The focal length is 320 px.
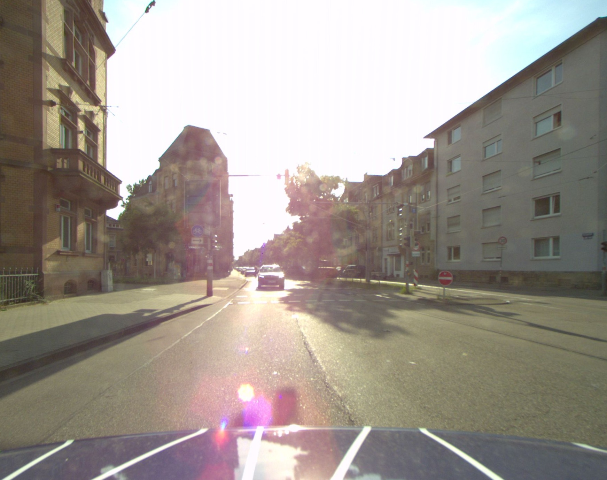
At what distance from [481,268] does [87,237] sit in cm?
3006

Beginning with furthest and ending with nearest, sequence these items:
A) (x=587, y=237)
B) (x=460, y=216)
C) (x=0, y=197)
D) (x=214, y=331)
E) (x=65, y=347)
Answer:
(x=460, y=216), (x=587, y=237), (x=0, y=197), (x=214, y=331), (x=65, y=347)

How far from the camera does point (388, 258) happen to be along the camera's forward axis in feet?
150

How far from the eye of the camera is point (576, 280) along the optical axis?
22283 mm

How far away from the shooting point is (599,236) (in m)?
21.3

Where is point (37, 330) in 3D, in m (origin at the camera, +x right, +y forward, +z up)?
(-6.04, 6.26, -2.03)

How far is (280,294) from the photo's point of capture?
1673 centimetres

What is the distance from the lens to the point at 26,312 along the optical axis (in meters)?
8.46

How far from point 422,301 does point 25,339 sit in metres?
13.3

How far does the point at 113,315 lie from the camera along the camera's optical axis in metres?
8.49

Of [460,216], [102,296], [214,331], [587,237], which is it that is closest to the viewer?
[214,331]

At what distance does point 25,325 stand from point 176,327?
3612mm

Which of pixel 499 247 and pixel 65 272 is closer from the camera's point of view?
pixel 65 272

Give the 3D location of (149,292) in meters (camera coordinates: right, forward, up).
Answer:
(-8.20, 15.61, -2.77)

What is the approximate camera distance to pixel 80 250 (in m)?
12.5

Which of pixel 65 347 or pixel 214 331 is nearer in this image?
pixel 65 347

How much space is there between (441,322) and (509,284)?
70.3 ft

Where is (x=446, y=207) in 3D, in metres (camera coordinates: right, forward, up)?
(14.01, 34.72, 3.02)

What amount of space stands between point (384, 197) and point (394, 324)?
40.9 m

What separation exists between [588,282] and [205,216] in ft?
75.6

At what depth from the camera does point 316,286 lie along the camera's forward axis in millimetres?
23556

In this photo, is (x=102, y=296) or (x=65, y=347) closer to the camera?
(x=65, y=347)

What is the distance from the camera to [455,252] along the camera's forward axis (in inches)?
1423
